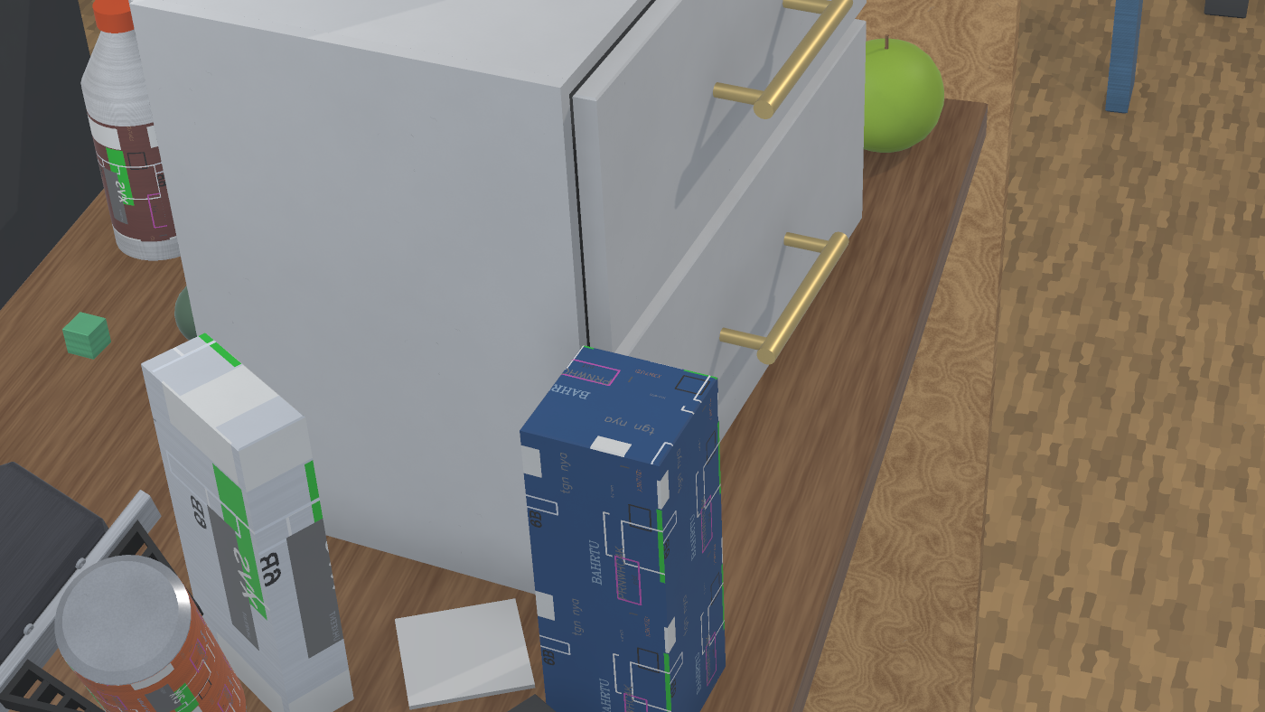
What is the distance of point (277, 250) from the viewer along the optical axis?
1144 mm

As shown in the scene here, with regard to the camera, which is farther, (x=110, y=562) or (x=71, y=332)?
(x=71, y=332)

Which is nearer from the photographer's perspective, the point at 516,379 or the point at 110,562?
the point at 110,562

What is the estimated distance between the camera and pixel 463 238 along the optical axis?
1085mm

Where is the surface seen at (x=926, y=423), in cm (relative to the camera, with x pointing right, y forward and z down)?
(24.0, 184.6, 5.5)

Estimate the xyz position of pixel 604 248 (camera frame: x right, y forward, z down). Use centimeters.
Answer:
(-1.3, 106.9, -5.1)

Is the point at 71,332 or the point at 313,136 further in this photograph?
the point at 71,332

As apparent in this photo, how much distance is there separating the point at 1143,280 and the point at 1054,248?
0.128 m

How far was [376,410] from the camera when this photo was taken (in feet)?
3.886

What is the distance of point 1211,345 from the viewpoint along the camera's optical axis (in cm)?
278.8

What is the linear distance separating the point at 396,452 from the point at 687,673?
20.4 cm

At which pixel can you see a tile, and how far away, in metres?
(463,653), 1.181 metres

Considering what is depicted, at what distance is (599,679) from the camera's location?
1108 mm

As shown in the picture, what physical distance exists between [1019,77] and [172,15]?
237.6 centimetres

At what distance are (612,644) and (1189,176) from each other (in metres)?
2.172

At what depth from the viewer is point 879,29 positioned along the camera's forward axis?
163.8cm

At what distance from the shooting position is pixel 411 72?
3.405 feet

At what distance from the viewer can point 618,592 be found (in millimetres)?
1065
